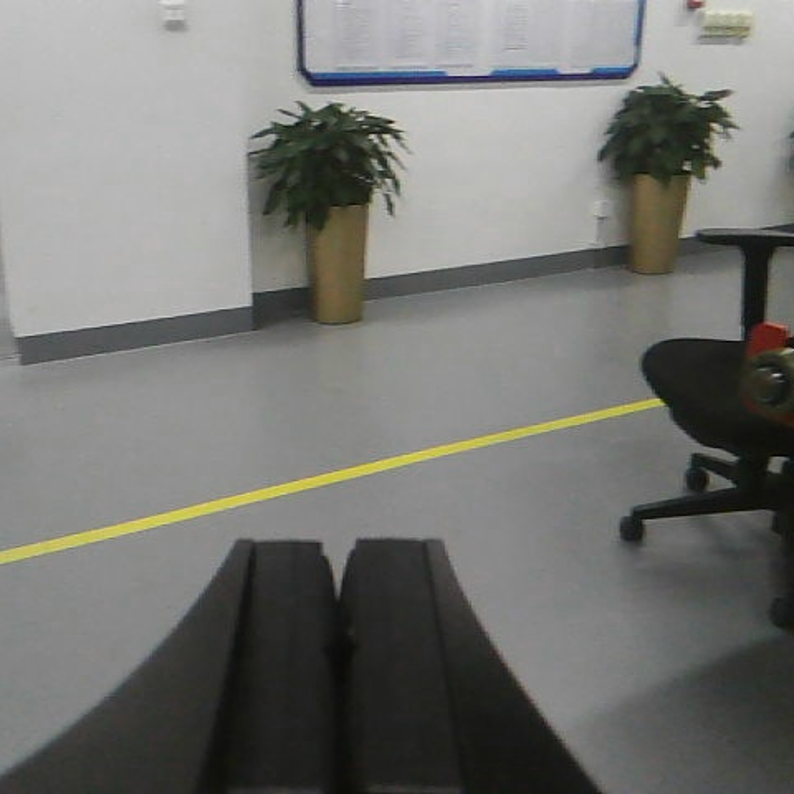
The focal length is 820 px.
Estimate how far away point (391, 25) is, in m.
3.194
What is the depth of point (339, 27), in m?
3.101
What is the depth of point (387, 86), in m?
3.535
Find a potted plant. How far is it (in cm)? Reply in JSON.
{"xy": [326, 161], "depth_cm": 358.2}
